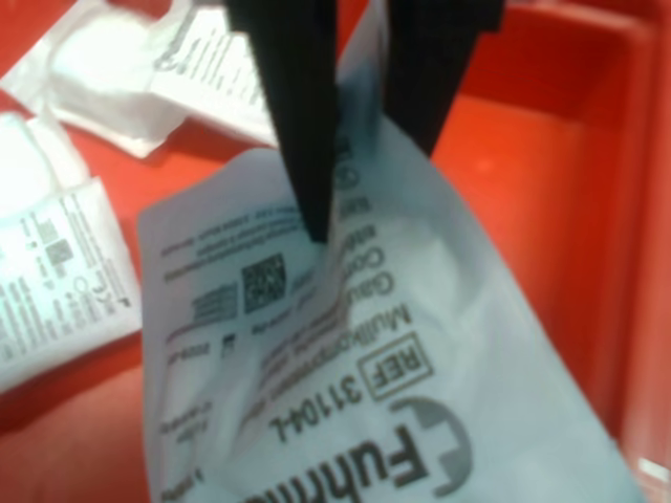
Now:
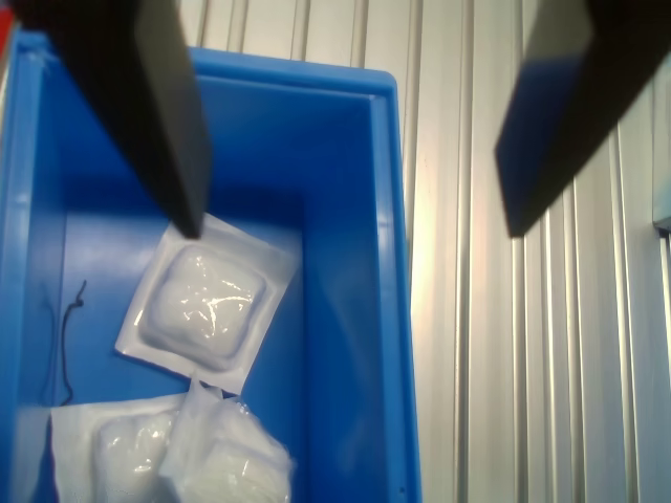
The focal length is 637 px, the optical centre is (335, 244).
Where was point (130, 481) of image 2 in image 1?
out of view
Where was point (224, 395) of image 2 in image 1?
out of view
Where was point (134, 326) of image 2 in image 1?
out of view
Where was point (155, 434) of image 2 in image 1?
out of view
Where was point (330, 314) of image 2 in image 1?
out of view
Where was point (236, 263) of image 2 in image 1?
out of view
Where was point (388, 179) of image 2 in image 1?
out of view
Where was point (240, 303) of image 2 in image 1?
out of view
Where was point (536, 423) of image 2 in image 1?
out of view
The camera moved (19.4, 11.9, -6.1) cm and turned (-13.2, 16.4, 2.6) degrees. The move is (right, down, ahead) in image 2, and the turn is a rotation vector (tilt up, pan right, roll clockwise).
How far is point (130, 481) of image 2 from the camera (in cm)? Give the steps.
Match in image 1: out of view, so can't triangulate
Depth ≈ 29.0 cm
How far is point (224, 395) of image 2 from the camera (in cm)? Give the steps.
Match in image 1: out of view, so can't triangulate
Depth ≈ 34.4 cm
